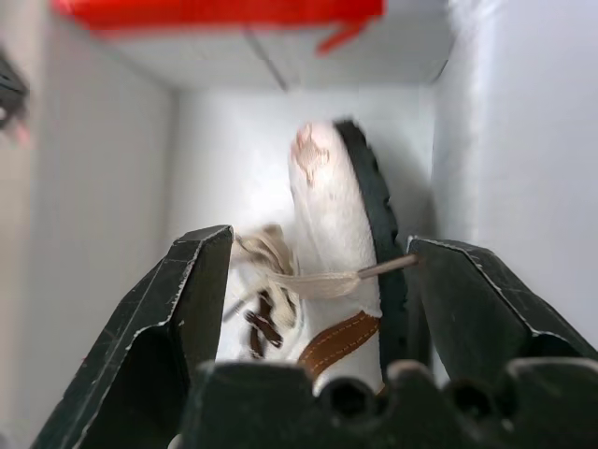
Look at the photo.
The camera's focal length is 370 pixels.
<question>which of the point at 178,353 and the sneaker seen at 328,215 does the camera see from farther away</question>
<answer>The sneaker seen at 328,215</answer>
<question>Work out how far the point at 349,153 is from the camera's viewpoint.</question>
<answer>~13 cm</answer>
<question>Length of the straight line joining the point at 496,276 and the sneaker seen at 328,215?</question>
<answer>~6 cm</answer>
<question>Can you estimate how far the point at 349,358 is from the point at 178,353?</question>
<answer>~7 cm</answer>
